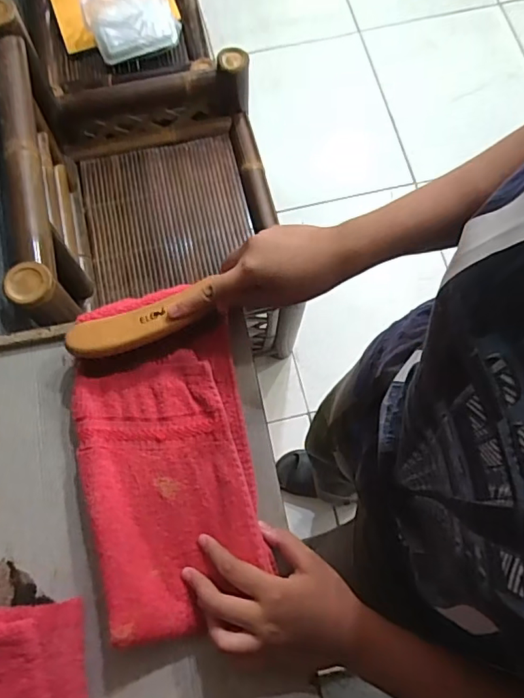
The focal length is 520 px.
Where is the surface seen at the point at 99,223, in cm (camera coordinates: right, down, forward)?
(-36.5, -28.2, 114.7)

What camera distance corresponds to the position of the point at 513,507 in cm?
24.0

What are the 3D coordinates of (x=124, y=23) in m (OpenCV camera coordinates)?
(-0.301, -0.711, 1.110)

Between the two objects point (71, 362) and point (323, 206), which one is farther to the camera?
point (323, 206)

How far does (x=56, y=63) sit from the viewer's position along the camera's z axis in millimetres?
1169

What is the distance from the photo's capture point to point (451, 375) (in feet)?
0.906

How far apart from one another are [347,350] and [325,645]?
3.474ft

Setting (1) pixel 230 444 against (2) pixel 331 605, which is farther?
(1) pixel 230 444

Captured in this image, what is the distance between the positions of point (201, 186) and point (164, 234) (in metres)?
0.143

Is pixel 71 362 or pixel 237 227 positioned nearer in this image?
pixel 71 362

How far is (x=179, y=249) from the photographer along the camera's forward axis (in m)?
1.179

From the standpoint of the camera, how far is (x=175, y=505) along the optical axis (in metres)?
0.447

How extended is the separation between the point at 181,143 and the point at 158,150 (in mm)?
55

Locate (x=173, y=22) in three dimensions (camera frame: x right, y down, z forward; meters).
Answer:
(-0.201, -0.737, 1.154)

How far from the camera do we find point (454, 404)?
27.8 cm

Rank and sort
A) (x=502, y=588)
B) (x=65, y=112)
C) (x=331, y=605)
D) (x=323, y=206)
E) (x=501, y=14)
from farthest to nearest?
(x=501, y=14) > (x=323, y=206) > (x=65, y=112) > (x=331, y=605) > (x=502, y=588)

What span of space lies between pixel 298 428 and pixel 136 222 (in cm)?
65.1

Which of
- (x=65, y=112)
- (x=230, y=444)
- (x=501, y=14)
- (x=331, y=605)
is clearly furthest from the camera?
(x=501, y=14)

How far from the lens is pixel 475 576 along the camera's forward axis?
10.74 inches

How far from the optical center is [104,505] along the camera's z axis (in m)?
0.432

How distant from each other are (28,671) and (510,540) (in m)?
0.355

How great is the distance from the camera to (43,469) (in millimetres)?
460

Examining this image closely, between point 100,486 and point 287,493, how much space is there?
2.987 ft
